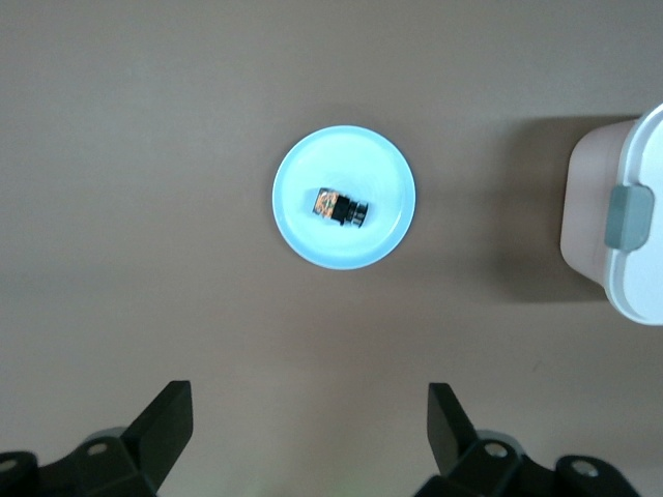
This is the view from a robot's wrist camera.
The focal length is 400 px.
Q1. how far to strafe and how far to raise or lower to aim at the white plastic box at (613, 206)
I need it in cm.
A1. right 29.2, then up 8.8

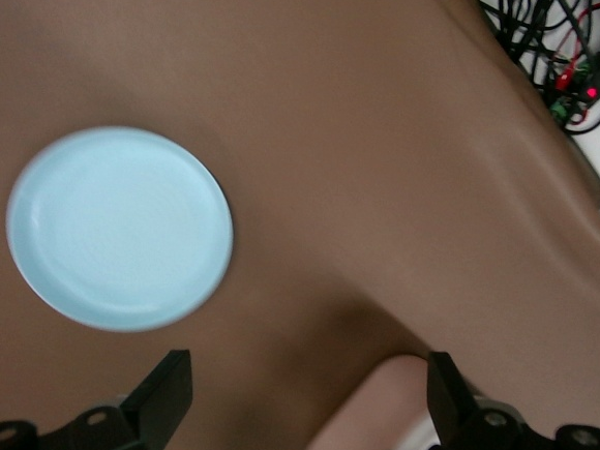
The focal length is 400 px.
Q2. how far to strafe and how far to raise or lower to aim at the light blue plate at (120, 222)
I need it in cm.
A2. left 19.1, then up 4.2

